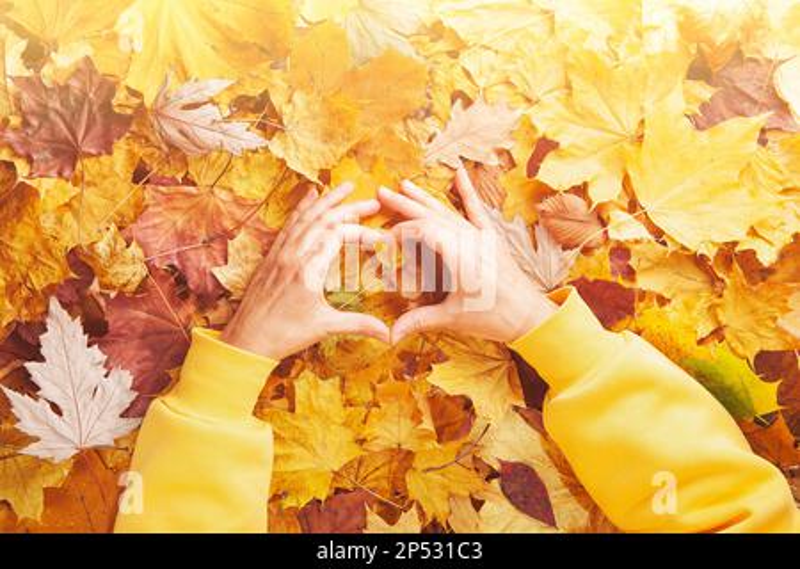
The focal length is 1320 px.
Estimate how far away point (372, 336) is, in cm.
114.6
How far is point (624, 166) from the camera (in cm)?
117.8
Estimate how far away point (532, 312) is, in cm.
114.7
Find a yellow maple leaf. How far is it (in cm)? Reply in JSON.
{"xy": [697, 178], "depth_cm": 116.5}
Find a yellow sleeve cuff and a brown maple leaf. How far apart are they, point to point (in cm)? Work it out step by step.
Yellow sleeve cuff: at (568, 342), depth ~ 114.1 cm
Brown maple leaf: at (148, 336), depth ~ 114.6 cm
Offset across the image ~ 36.4 cm
Depth offset = 114.6 - 114.1 = 0.5 cm
Straight-line distance = sqrt(offset across the image**2 + depth offset**2) = sqrt(36.4**2 + 0.5**2) = 36.4 cm
